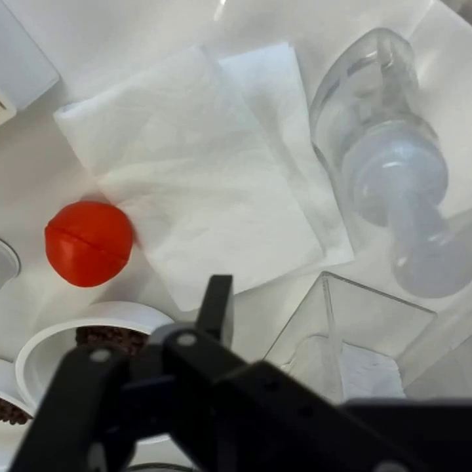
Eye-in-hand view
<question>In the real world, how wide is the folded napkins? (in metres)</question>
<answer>0.143 m</answer>
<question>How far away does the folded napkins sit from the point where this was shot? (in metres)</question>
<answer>0.320 m</answer>
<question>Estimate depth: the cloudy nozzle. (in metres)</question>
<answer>0.173 m</answer>
